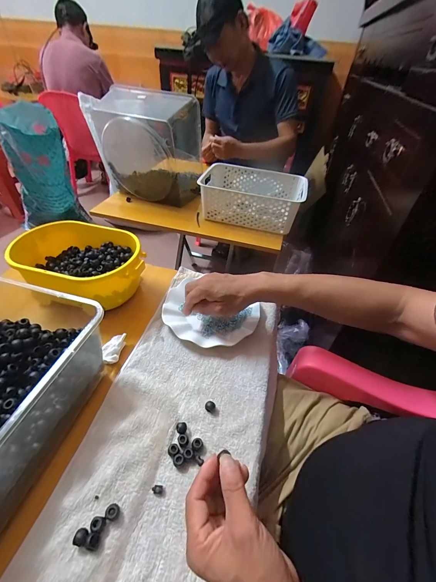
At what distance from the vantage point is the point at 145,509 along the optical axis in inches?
11.89

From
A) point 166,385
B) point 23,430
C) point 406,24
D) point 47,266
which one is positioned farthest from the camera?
point 406,24

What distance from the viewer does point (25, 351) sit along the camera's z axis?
0.360m

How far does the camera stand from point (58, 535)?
0.282 m

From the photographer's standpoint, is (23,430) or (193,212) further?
(193,212)

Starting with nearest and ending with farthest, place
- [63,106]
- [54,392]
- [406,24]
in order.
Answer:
[54,392] < [406,24] < [63,106]

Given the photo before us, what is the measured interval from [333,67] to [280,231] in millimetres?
1419

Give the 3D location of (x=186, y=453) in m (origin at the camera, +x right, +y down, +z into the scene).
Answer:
(-0.041, 0.211, 0.338)

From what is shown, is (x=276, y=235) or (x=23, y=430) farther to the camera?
(x=276, y=235)

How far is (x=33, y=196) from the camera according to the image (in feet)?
4.384

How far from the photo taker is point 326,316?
17.24 inches

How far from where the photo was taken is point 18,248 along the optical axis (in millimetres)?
506

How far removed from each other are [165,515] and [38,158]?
1472 mm

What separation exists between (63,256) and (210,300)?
36.5 cm

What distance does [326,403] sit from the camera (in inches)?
17.95

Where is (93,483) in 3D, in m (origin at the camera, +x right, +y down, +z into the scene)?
(-0.150, 0.232, 0.314)

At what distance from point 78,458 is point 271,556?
25.3 centimetres

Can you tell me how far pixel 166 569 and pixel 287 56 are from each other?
1925 mm

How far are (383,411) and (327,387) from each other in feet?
0.312

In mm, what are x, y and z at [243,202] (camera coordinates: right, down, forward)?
(72, -252, 745)

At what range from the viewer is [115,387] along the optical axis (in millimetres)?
402

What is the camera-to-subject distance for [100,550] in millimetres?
274

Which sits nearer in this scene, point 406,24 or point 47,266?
point 47,266
